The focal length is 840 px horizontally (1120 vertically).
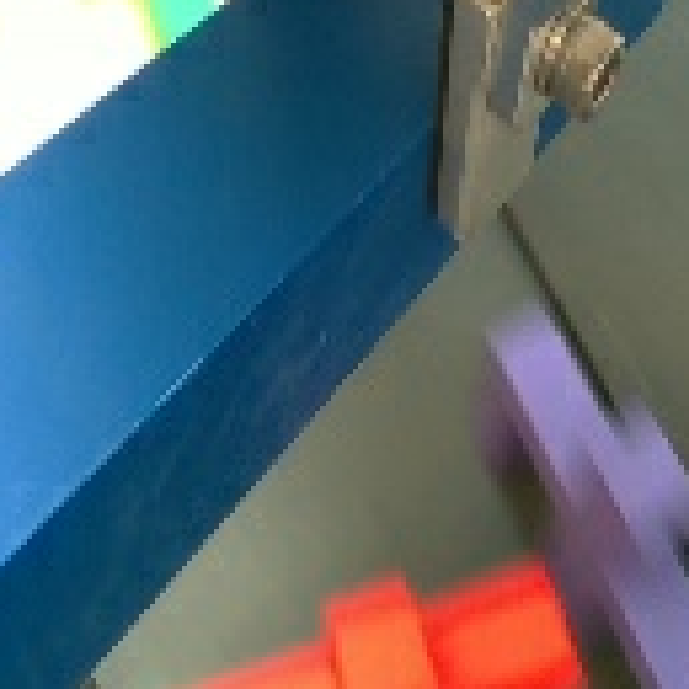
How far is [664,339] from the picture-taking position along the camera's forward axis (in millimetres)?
426

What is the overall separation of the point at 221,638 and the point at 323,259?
0.296m

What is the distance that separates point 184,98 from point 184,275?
0.027 meters

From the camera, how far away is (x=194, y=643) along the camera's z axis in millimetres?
389

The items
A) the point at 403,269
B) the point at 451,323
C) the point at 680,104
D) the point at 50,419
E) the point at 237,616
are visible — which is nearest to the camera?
the point at 50,419

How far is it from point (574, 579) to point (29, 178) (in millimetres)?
308

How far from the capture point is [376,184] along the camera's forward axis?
0.125m

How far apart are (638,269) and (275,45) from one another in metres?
0.341

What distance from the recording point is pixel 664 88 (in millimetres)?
430

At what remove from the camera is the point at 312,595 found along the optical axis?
40.2cm

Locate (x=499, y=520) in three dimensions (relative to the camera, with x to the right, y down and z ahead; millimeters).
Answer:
(77, 65, 421)

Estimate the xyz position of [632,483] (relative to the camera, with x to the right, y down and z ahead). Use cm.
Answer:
(11.0, 3.9, 32.2)

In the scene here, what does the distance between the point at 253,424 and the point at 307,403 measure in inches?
0.56

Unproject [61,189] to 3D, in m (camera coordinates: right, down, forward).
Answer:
(-0.041, -0.017, 0.119)

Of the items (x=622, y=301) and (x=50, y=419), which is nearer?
(x=50, y=419)

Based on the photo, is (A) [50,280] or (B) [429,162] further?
(B) [429,162]

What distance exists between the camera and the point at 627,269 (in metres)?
0.440

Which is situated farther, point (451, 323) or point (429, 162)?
point (451, 323)

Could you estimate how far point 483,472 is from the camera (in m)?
0.430

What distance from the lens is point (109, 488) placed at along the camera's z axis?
104 mm

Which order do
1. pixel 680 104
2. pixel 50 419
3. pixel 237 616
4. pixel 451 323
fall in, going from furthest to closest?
pixel 451 323
pixel 680 104
pixel 237 616
pixel 50 419

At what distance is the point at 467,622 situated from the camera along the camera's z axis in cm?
33.2
